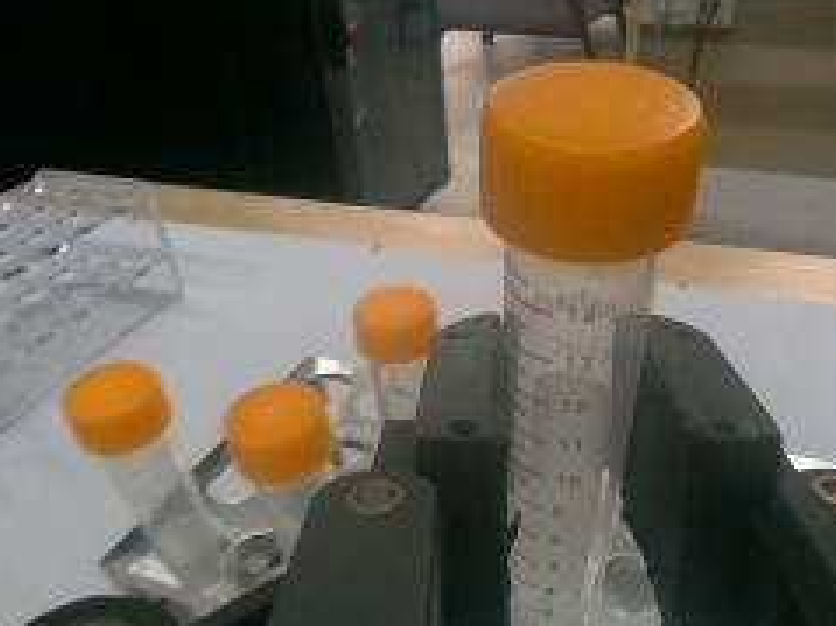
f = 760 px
the orange cap near x=278, y=424 - width:
0.8 inches.
3D dist the orange-capped graduated tube near x=117, y=407 to the orange cap near x=278, y=424:
1.6 inches.
the orange cap near x=278, y=424 depth from viewpoint:
5.9 inches.
depth at the orange-capped graduated tube near x=117, y=407:
6.4 inches.
